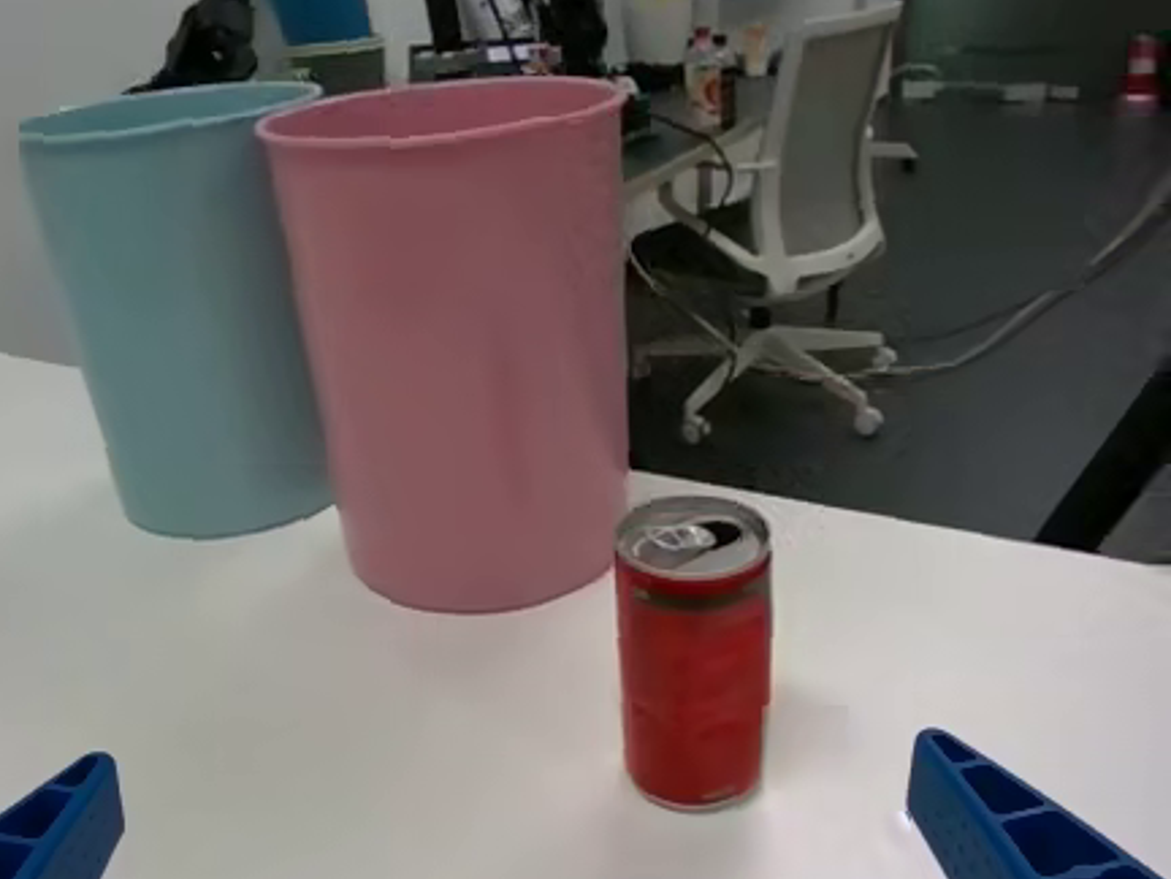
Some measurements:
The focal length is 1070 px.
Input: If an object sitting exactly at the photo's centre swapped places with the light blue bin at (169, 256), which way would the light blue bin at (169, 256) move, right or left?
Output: right
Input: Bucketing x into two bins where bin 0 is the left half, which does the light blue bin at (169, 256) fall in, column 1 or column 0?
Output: column 0
